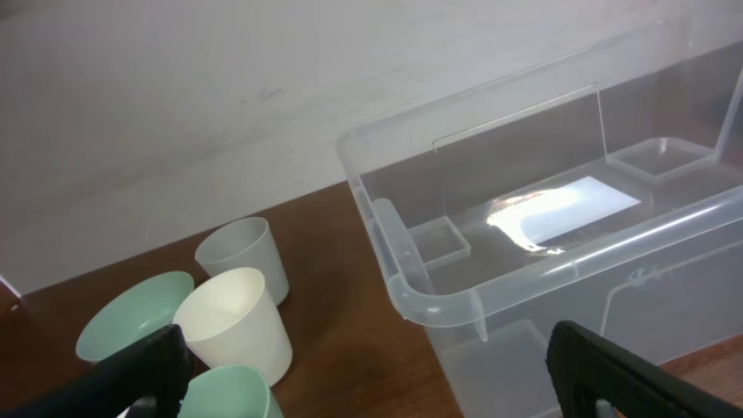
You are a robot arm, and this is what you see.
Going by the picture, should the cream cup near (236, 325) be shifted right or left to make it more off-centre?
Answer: Left.
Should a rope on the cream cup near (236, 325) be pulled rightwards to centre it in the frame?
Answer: Yes.
